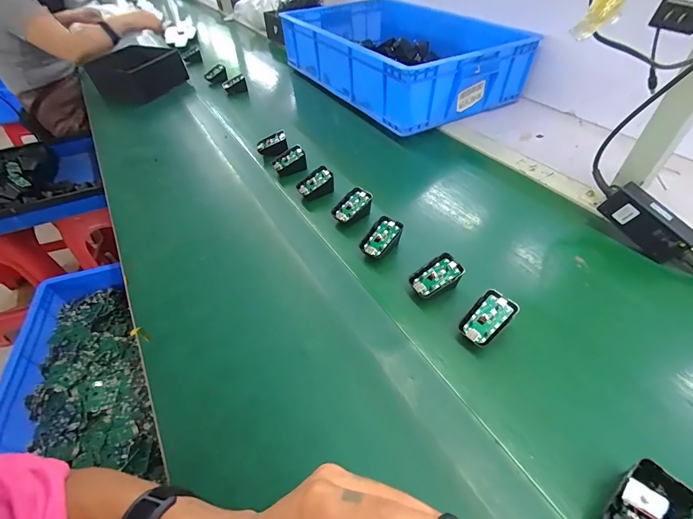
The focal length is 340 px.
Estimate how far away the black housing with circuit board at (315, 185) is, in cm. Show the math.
Opposite edges: (301, 195), (333, 174)
True size ≈ 7.3 cm
Apparent size = √((333 − 301)² + (195 − 174)²) = 38 px
Distance from the camera = focal length × true size / apparent size = 340 × 7.3 / 38 = 65.3 cm
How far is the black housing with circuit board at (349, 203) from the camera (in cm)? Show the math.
Opposite edges: (369, 192), (339, 222)
True size ≈ 7.4 cm
Apparent size = √((369 − 339)² + (222 − 192)²) = 42 px
Distance from the camera = focal length × true size / apparent size = 340 × 7.4 / 42 = 59.9 cm
